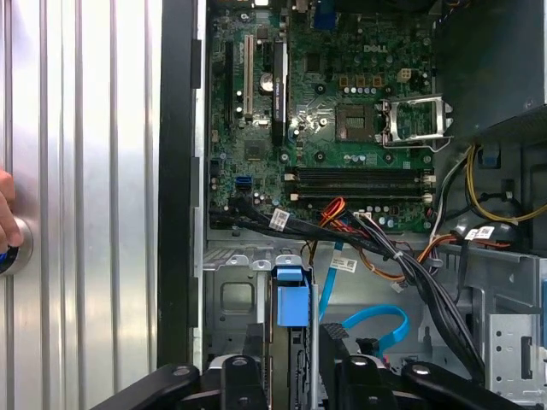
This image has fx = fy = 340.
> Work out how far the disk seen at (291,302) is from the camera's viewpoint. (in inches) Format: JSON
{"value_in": 8.9}
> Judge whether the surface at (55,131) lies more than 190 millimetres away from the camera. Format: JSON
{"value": true}
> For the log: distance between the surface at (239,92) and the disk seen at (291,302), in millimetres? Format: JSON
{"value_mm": 231}
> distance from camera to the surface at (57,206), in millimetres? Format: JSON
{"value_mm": 380}
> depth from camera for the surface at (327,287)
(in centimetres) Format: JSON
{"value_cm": 32.4}
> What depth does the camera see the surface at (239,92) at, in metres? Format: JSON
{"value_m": 0.357}
